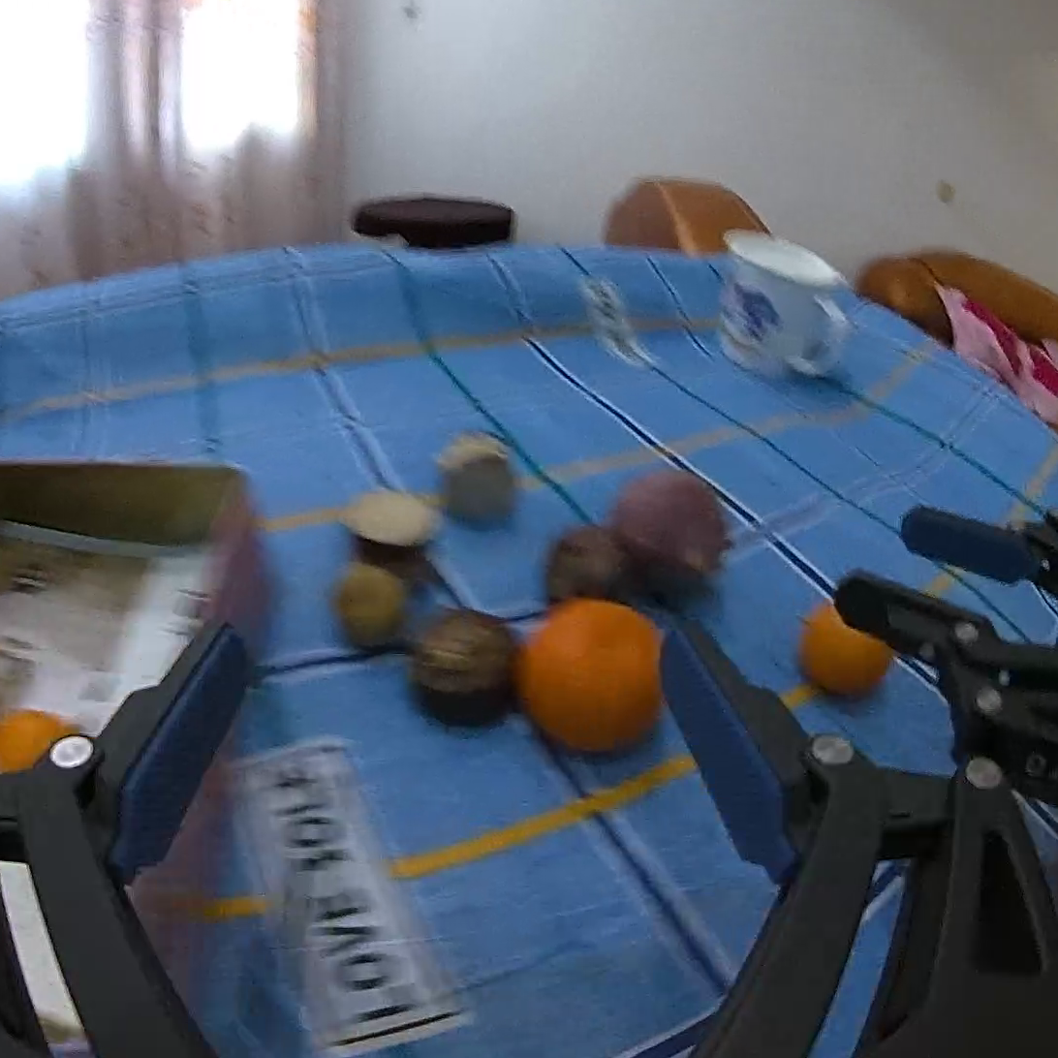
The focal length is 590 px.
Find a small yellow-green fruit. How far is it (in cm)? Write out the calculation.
Pixel: (367, 596)
Endpoints: (355, 645), (381, 568)
Size in the image = √((381 - 355)² + (645 - 568)²) = 81 px
Actual size ≈ 2.8 cm
Depth = focal length × actual size / size in the image = 590 × 2.8 / 81 = 20.4 cm
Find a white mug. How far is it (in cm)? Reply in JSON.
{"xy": [782, 316], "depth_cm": 39.9}
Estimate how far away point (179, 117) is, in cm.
126.3
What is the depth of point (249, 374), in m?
0.37
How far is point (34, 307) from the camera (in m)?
0.35
